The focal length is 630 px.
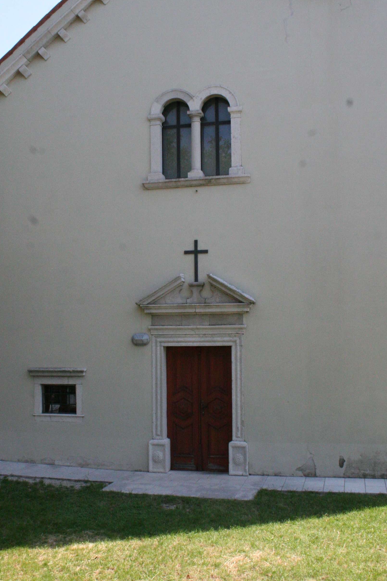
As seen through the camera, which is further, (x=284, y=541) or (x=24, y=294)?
(x=24, y=294)

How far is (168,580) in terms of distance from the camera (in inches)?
244

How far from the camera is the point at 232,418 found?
10.8m

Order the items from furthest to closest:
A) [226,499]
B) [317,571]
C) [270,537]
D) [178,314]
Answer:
[178,314] > [226,499] > [270,537] > [317,571]

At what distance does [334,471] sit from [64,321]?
17.8 ft

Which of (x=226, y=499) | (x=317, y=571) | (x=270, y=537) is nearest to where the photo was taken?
(x=317, y=571)

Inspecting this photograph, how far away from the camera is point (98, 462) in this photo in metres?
11.4

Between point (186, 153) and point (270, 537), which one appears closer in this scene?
point (270, 537)

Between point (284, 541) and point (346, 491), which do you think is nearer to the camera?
point (284, 541)

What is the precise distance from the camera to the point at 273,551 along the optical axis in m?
6.98

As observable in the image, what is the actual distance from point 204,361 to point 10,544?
4.83m

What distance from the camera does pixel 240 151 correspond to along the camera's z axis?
11.1 metres

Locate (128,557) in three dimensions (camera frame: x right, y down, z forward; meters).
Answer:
(-0.70, 2.89, 6.88)

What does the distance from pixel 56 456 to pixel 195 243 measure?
469 cm

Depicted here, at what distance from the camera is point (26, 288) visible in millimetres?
12007

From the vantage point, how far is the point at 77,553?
703 centimetres

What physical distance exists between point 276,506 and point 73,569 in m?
3.27

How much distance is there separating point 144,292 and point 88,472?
3.30m

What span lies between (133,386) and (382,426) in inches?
167

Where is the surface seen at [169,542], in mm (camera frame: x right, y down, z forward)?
(-282, 2906, 7361)

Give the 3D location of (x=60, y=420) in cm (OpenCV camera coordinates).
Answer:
(-247, 239, 1164)

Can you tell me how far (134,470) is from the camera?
36.6 feet

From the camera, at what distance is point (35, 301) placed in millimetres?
11928
